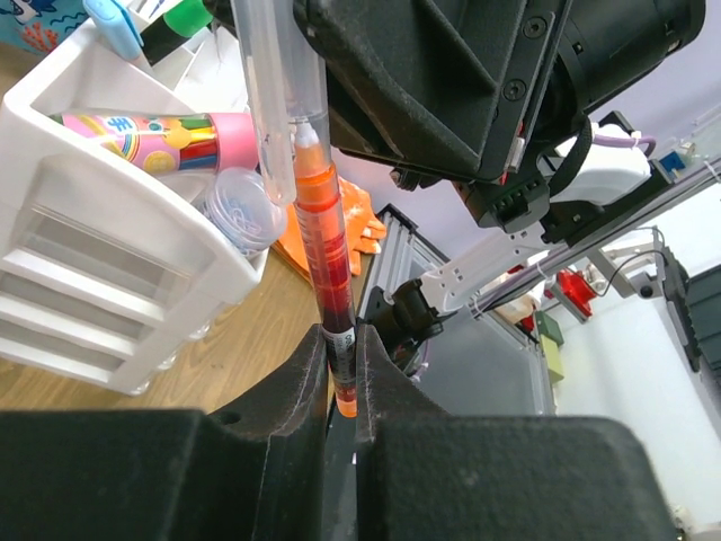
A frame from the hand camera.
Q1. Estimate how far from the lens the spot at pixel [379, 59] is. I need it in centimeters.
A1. Estimated at 7.7 centimeters.

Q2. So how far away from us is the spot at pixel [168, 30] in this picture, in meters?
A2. It's about 0.312 meters away.

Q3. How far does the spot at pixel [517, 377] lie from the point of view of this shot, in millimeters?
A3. The depth is 1006 millimeters.

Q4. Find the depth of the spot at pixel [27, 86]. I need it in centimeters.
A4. Around 22.1 centimeters.

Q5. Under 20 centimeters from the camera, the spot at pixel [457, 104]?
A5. yes

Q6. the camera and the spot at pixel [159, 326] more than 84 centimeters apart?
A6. no

